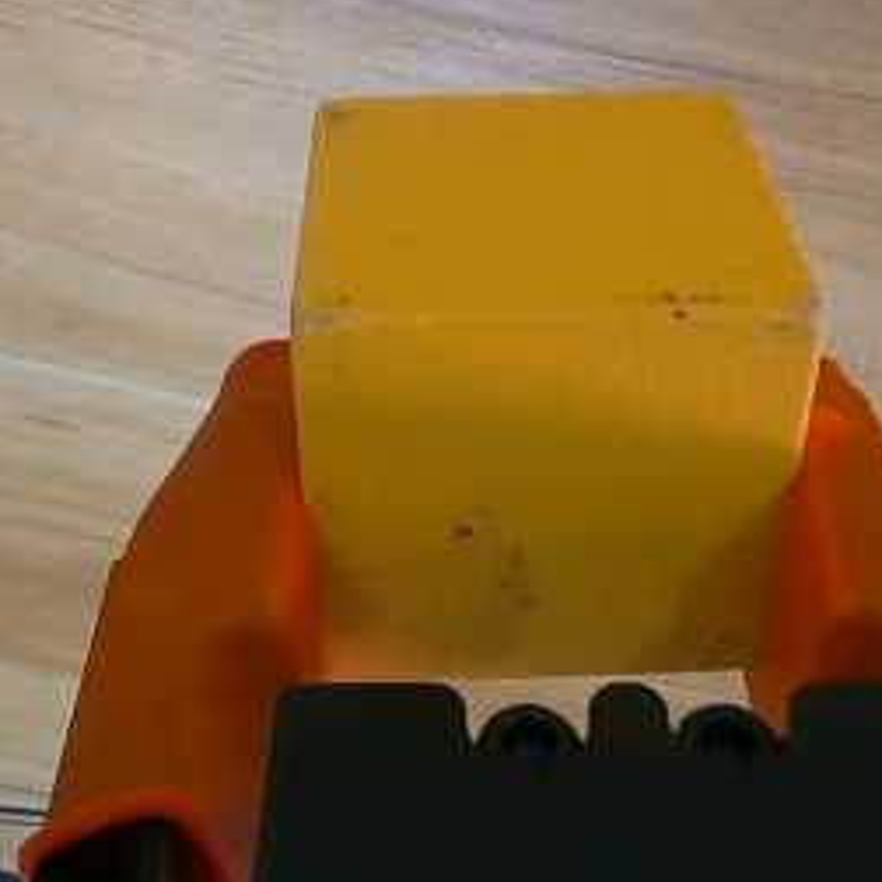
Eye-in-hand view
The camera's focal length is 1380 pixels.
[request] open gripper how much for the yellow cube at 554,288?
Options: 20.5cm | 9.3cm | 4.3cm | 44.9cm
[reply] 4.3cm
